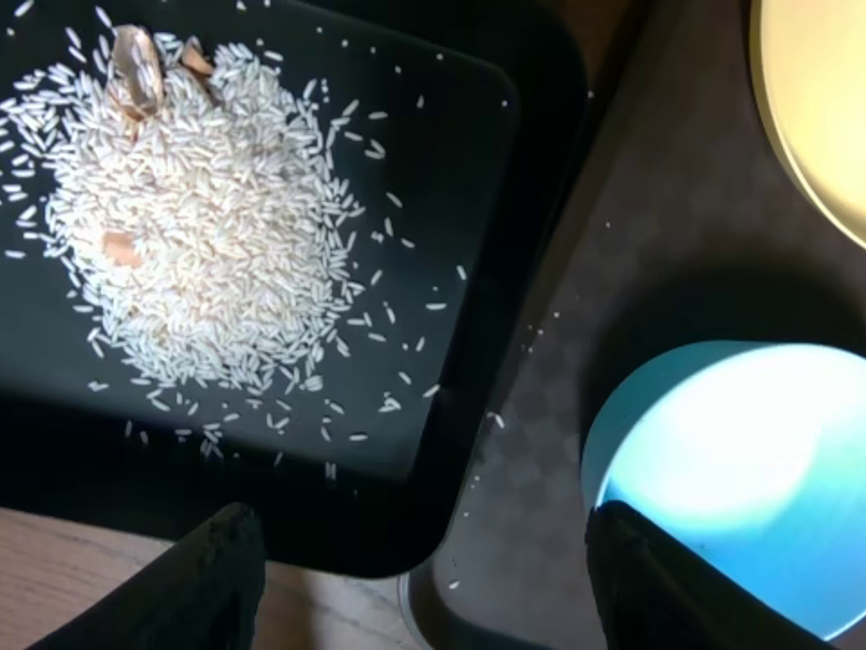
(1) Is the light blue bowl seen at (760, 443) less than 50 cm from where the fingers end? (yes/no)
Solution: yes
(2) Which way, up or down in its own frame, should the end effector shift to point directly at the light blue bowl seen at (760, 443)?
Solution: down
